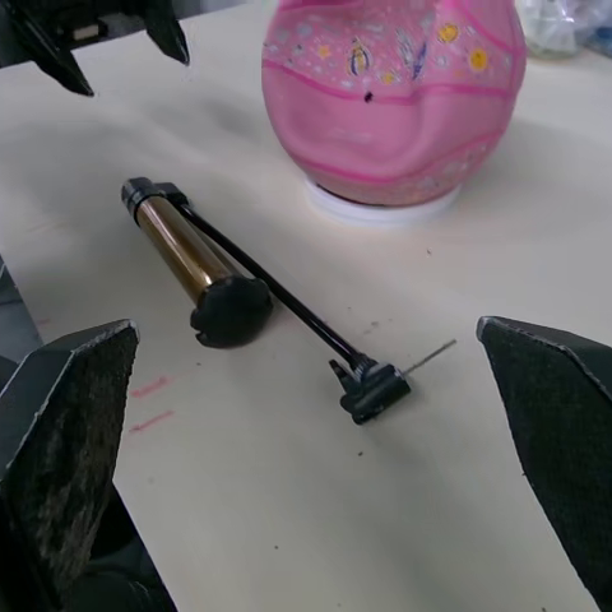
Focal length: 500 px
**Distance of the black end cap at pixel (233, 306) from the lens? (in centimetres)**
~26.4 centimetres.

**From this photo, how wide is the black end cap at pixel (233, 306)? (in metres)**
~0.044 metres.

